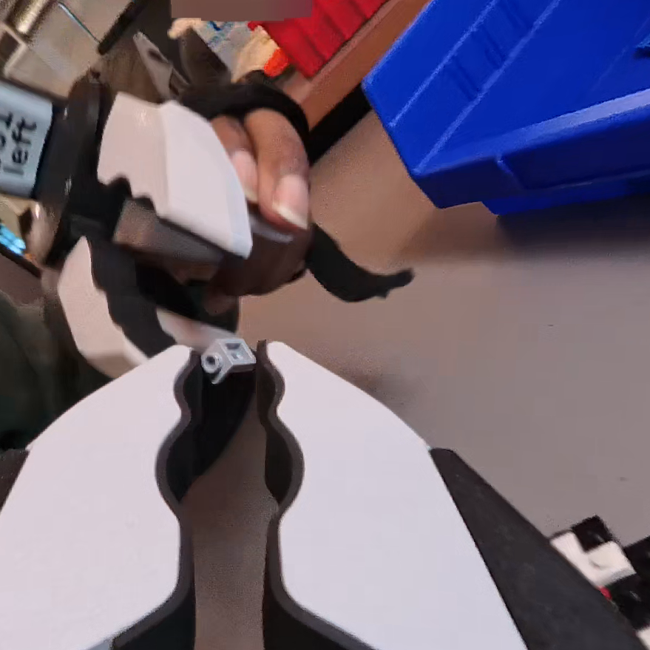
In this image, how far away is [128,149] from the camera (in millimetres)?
175

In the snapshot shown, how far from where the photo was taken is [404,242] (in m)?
0.416

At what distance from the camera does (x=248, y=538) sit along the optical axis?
290 mm

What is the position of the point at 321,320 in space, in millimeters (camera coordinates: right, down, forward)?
(-6, -1, 420)

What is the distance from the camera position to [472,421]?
24.8cm

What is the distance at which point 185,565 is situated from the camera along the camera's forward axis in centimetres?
7.1

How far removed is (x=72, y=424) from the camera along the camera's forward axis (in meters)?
0.094

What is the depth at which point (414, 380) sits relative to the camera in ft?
0.968

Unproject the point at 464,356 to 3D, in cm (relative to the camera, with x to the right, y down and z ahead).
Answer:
(6.0, 1.6, 28.2)

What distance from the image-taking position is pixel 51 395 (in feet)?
1.280

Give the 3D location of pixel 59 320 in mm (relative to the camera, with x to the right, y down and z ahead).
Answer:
(-95, -1, 201)

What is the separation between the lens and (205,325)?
213 mm
